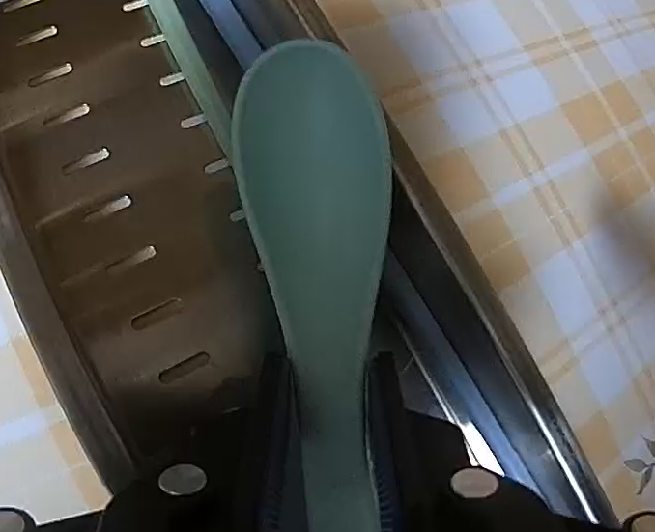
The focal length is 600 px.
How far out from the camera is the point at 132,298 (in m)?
0.151

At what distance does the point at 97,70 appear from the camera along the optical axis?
164 mm

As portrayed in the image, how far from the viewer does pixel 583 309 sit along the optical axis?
195 mm

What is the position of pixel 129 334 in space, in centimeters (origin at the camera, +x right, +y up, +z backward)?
(-5.1, -1.8, -14.8)

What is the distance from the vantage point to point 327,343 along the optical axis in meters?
0.124

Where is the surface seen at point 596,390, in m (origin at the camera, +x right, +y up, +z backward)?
(0.093, -0.044, -0.188)

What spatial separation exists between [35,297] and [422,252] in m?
0.088

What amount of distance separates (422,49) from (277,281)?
4.71 inches

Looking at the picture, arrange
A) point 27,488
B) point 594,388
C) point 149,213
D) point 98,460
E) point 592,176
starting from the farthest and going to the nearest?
point 592,176 → point 594,388 → point 149,213 → point 27,488 → point 98,460

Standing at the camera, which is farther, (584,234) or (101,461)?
(584,234)

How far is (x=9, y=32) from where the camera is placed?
0.157m

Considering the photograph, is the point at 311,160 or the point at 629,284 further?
the point at 629,284

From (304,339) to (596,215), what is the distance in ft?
0.459

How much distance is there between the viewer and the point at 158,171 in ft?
0.531

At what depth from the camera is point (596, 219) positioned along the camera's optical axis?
0.208 metres

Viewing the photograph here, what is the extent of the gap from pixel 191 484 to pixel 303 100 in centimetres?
8.9

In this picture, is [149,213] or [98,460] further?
[149,213]

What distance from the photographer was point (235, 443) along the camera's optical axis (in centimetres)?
9.2

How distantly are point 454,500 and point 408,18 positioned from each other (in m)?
0.179

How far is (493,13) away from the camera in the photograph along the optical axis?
221 mm

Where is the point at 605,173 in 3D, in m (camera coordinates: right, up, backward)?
(0.110, 0.035, -0.216)

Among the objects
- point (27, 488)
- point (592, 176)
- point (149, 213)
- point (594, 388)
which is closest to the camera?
point (27, 488)

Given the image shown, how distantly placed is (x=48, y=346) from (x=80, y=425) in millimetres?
16
